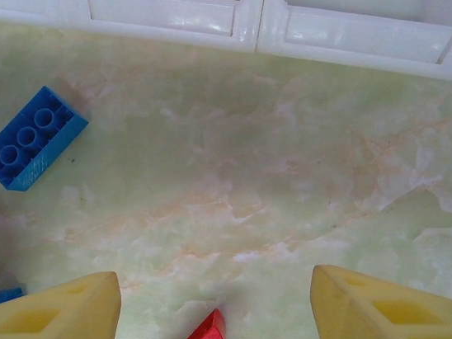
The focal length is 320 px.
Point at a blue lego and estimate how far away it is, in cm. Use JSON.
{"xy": [47, 124], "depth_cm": 21.4}
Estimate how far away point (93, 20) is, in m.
0.203
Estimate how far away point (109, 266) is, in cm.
21.0
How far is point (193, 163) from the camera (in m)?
0.217
